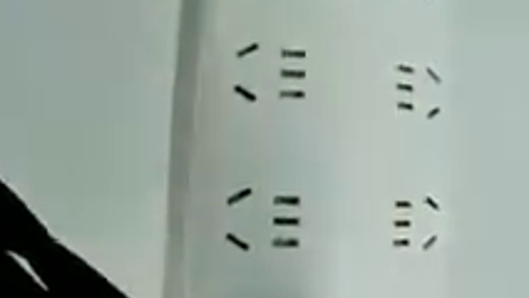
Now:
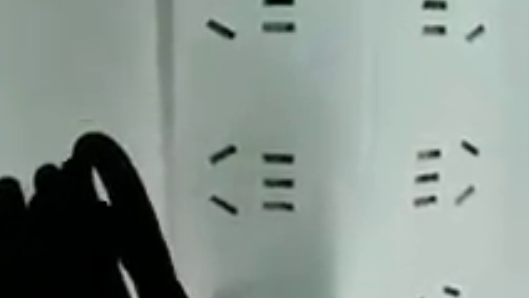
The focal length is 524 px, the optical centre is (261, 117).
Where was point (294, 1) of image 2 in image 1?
[304, 75]
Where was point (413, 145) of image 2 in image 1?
[391, 195]
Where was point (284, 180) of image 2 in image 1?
[291, 218]
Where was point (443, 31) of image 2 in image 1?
[411, 107]
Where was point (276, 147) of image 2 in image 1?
[286, 191]
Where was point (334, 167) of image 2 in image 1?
[332, 209]
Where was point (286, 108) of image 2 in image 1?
[295, 158]
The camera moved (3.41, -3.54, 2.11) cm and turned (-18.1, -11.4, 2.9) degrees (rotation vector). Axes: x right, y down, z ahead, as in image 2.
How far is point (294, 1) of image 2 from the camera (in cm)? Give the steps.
Match in image 1: (304, 75)
Lens distortion: small
Corrected for the turn = (304, 75) rotated by (18.1, 11.4, -2.9) degrees = (414, -113)
Disparity in x = 414 − 294 = 120 px
Pixels from centre = 414 − 261 = 153 px
Depth = (focal length × move right − pixels from centre × move ahead) ÷ disparity = (524 × 3.41 − 153 × 2.11) ÷ 120 = (1786.84 − 322.83) ÷ 120 = 1464.01 ÷ 120 = 12.2 cm
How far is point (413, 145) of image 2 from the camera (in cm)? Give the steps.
Match in image 1: (391, 195)
Lens distortion: small
Corrected for the turn = (391, 195) rotated by (18.1, 11.4, -2.9) degrees = (511, 17)
Disparity in y = 17 − 145 = -128 px
Pixels from centre = 17 − 117 = -100 px
Depth = (focal length × move down − pixels from centre × move ahead) ÷ disparity = (524 × (-3.54) − (-100) × 2.11) ÷ (-128) = (-1854.96 − (-211)) ÷ (-128) = -1643.96 ÷ (-128) = 12.8 cm
